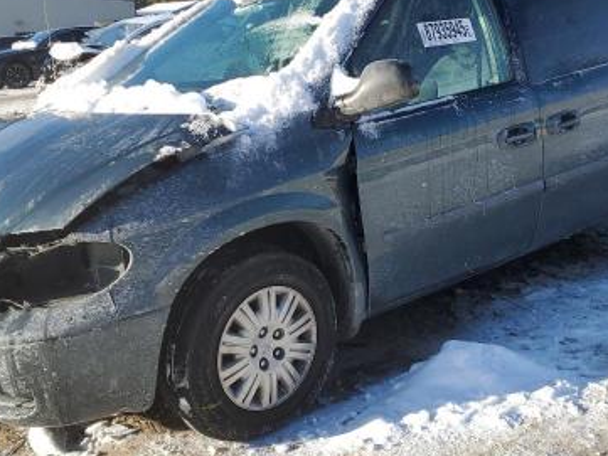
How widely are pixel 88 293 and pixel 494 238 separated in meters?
1.96

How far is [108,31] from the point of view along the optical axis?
1905 centimetres

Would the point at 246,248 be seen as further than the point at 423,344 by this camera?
No

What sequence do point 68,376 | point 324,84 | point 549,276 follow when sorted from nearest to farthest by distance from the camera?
point 68,376 < point 324,84 < point 549,276

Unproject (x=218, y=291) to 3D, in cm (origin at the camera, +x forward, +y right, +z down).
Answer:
(310, -31, 23)

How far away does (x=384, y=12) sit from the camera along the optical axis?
3688 millimetres

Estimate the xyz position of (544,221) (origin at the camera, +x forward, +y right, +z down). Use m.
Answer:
(4.29, 1.21, -0.03)

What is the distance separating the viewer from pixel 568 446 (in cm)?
314

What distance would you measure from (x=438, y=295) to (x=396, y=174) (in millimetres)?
1379

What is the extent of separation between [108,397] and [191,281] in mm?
484

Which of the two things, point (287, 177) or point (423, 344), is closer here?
point (287, 177)

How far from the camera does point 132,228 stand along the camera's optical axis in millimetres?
2966

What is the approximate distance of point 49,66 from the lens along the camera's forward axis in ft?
68.6

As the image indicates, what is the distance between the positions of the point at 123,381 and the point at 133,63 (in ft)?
6.44

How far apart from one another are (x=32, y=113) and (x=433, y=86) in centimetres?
194

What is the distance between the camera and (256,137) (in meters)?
3.26

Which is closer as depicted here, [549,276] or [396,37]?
[396,37]

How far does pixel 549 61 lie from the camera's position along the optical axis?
4.22 m

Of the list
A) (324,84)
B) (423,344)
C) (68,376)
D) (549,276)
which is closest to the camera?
(68,376)

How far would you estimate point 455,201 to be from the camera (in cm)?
381

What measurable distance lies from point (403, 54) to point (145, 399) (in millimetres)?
1794

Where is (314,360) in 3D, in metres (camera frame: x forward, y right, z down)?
(3.43, 0.04, 0.52)

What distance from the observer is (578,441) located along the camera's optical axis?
3.16 meters
